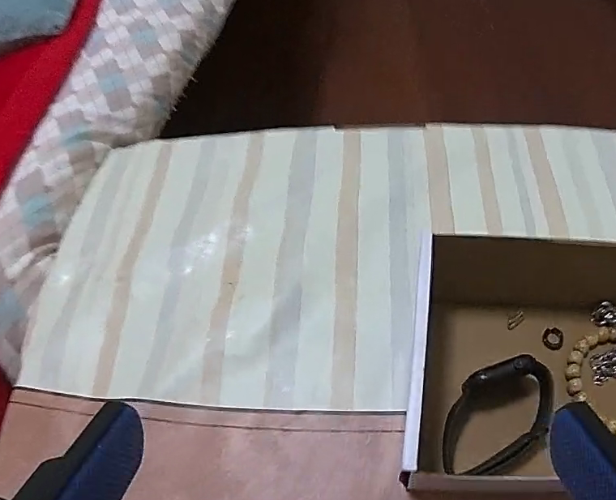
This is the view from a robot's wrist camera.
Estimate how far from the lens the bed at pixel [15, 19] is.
50.1 cm
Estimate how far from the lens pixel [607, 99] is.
101.6 cm
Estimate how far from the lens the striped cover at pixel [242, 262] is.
34.1 cm
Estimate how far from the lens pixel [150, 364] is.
30.7 cm
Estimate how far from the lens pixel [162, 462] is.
26.9 cm
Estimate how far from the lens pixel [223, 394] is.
28.9 cm
